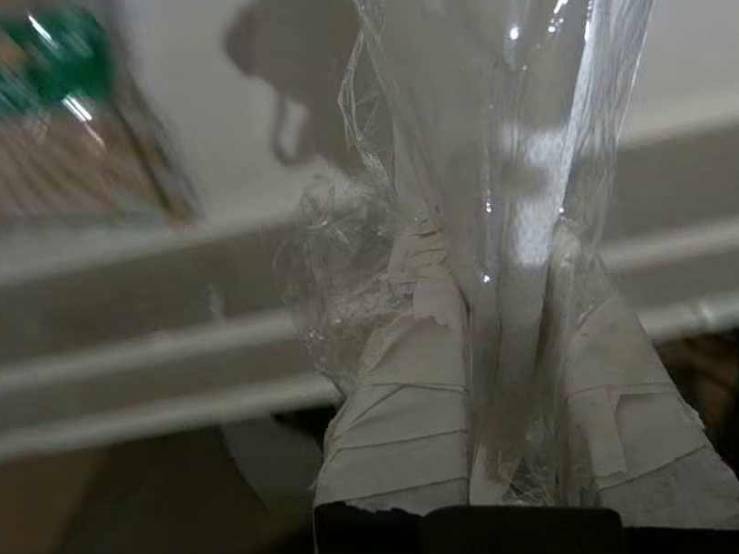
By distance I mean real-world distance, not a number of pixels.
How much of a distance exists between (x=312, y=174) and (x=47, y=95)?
192 millimetres

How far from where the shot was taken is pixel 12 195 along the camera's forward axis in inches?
19.20

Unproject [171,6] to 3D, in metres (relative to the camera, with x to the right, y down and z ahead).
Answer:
(-0.137, -0.190, 0.425)

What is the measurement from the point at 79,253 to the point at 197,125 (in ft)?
0.63

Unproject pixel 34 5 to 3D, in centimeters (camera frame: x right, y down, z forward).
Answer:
(-21.5, -17.7, 40.5)

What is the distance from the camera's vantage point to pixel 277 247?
51.8 centimetres

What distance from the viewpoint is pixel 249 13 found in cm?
42.1

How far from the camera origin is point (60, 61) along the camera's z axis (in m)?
0.43

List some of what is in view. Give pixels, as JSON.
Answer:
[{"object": "bag", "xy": [500, 117]}]

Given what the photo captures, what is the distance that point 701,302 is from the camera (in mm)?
332

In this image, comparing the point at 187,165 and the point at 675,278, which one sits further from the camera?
the point at 187,165

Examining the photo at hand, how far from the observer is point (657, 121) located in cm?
44.6

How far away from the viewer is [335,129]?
473mm

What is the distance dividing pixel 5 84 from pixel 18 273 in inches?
9.11

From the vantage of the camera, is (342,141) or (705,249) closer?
(705,249)

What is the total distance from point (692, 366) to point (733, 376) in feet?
0.28

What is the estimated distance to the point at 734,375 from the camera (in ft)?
3.40
